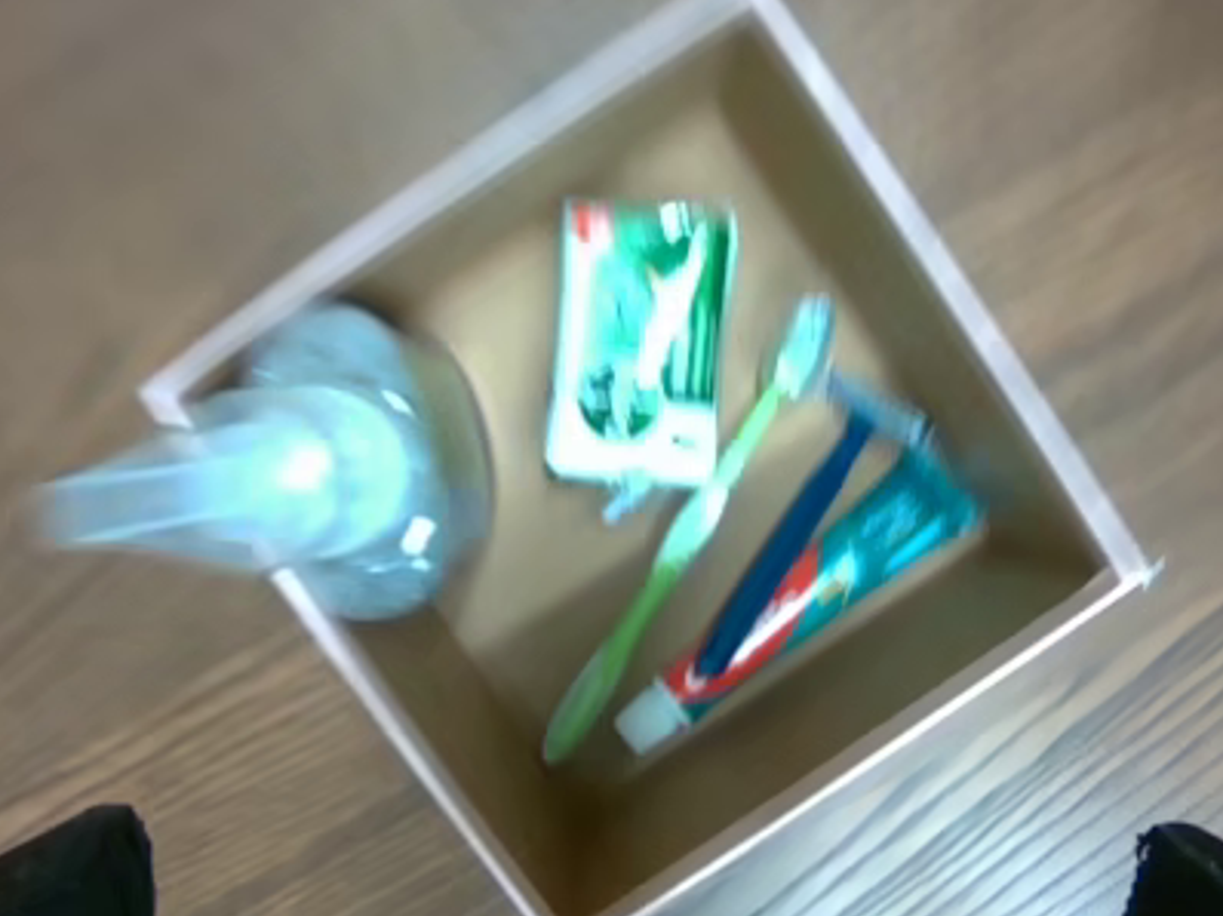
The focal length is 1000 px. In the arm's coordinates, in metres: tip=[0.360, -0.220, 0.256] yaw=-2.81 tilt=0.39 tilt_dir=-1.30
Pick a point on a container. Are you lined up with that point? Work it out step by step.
Container: pixel (493, 656)
Where the gripper would land: (626, 551)
Error right in the picture ≈ -0.047 m
Error up in the picture ≈ -0.039 m
Picture right, in the arm's axes = (cos(yaw), sin(yaw)) = (cos(-2.81), sin(-2.81)) = (-0.946, -0.326)
Picture up, in the arm's axes = (-sin(yaw), cos(yaw)) = (0.326, -0.946)
Move = error right · picture right + error up · picture up = -0.047 · (-0.946, -0.326) + (-0.039) · (0.326, -0.946) = (0.032, 0.052) m
Goal = tip + move = (0.360, -0.220) + (0.032, 0.052) = (0.392, -0.168) m
Length of the move = √(0.032² + 0.052²) = 0.061 m
Lined up (within 0.02 m)? 0.061 ≥ 0.02, so no
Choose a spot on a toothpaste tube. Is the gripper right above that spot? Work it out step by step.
Toothpaste tube: pixel (914, 514)
Where the gripper would land: (626, 551)
Error right in the picture ≈ 0.101 m
Error up in the picture ≈ 0.015 m
Picture right, in the arm's axes = (cos(yaw), sin(yaw)) = (cos(-2.81), sin(-2.81)) = (-0.946, -0.326)
Picture up, in the arm's axes = (-sin(yaw), cos(yaw)) = (0.326, -0.946)
Move = error right · picture right + error up · picture up = 0.101 · (-0.946, -0.326) + 0.015 · (0.326, -0.946) = (-0.091, -0.047) m
Goal = tip + move = (0.360, -0.220) + (-0.091, -0.047) = (0.269, -0.267) m
Length of the move = √((-0.091)² + (-0.047)²) = 0.102 m
Lined up (within 0.02 m)? 0.102 ≥ 0.02, so no
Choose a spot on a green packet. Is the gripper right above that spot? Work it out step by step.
Green packet: pixel (649, 253)
Where the gripper would land: (626, 551)
Error right in the picture ≈ 0.006 m
Error up in the picture ≈ 0.100 m
Picture right, in the arm's axes = (cos(yaw), sin(yaw)) = (cos(-2.81), sin(-2.81)) = (-0.946, -0.326)
Picture up, in the arm's axes = (-sin(yaw), cos(yaw)) = (0.326, -0.946)
Move = error right · picture right + error up · picture up = 0.006 · (-0.946, -0.326) + 0.100 · (0.326, -0.946) = (0.027, -0.097) m
Goal = tip + move = (0.360, -0.220) + (0.027, -0.097) = (0.387, -0.317) m
Length of the move = √(0.027² + (-0.097)²) = 0.101 m
Lined up (within 0.02 m)? 0.101 ≥ 0.02, so no
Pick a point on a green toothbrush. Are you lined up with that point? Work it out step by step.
Green toothbrush: pixel (806, 342)
Where the gripper would land: (626, 551)
Error right in the picture ≈ 0.063 m
Error up in the picture ≈ 0.075 m
Picture right, in the arm's axes = (cos(yaw), sin(yaw)) = (cos(-2.81), sin(-2.81)) = (-0.946, -0.326)
Picture up, in the arm's axes = (-sin(yaw), cos(yaw)) = (0.326, -0.946)
Move = error right · picture right + error up · picture up = 0.063 · (-0.946, -0.326) + 0.075 · (0.326, -0.946) = (-0.035, -0.091) m
Goal = tip + move = (0.360, -0.220) + (-0.035, -0.091) = (0.325, -0.311) m
Length of the move = √((-0.035)² + (-0.091)²) = 0.097 m
Lined up (within 0.02 m)? 0.097 ≥ 0.02, so no
